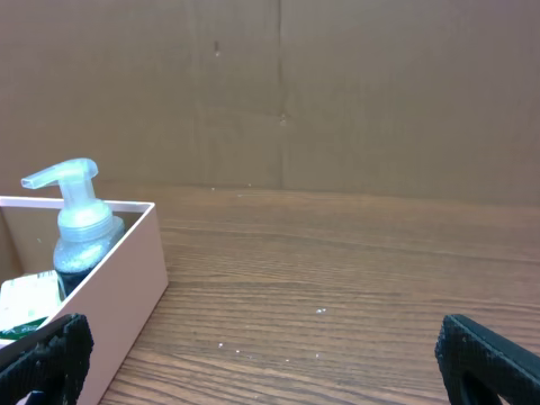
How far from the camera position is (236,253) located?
1.528ft

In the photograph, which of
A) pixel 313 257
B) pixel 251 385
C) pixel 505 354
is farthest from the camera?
pixel 313 257

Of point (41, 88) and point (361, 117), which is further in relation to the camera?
point (41, 88)

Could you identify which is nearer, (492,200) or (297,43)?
(297,43)

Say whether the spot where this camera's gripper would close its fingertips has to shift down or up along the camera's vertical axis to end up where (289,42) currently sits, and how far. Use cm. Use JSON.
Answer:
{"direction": "up", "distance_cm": 27.3}

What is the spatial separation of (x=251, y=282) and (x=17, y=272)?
0.910 ft

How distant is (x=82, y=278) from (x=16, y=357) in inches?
9.74

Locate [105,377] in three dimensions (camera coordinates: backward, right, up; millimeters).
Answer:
(-287, -132, -140)

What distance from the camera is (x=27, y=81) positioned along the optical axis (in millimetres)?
648

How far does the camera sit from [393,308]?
1.220 ft

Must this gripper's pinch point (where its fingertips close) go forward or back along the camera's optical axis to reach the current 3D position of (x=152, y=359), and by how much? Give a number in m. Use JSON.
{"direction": "forward", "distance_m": 0.224}

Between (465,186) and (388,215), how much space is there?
144mm

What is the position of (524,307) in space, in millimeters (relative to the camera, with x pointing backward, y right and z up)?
(-369, 254, -105)

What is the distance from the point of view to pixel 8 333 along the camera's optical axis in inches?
12.35

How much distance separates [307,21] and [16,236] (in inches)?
18.61

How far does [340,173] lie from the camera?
618mm

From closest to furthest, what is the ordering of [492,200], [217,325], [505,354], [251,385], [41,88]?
1. [505,354]
2. [251,385]
3. [217,325]
4. [492,200]
5. [41,88]

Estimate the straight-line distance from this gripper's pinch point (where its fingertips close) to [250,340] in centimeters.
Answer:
26.0

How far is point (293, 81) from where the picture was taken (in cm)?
56.6

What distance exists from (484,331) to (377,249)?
1.314ft

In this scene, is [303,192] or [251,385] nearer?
[251,385]

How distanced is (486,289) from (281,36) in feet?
1.401

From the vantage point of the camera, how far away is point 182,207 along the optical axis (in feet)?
1.949

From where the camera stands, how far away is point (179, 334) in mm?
344

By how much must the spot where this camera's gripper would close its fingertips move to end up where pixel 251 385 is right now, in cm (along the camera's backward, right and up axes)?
(-20.0, -1.2, -11.3)

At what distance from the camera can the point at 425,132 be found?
1.845ft

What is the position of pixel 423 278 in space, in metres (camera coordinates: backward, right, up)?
(-0.414, 0.172, -0.085)
